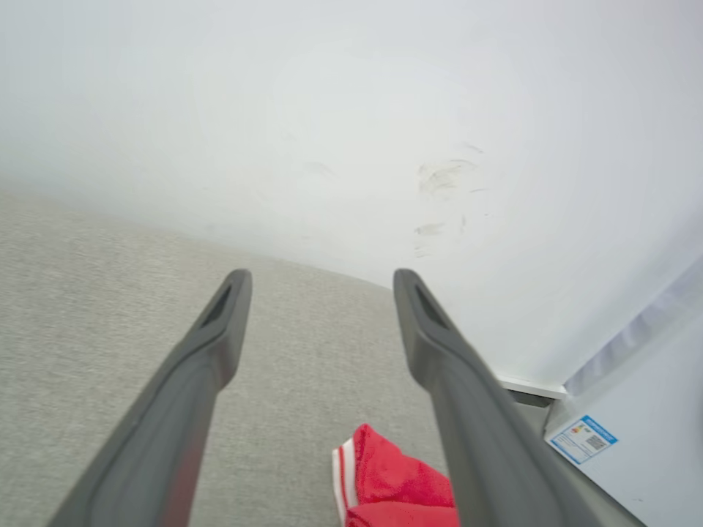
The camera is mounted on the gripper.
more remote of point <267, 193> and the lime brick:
lime brick not visible
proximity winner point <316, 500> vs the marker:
not in the image
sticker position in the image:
<584, 439>
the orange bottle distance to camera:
not in frame
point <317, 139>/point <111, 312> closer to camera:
point <111, 312>
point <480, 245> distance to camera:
65 centimetres
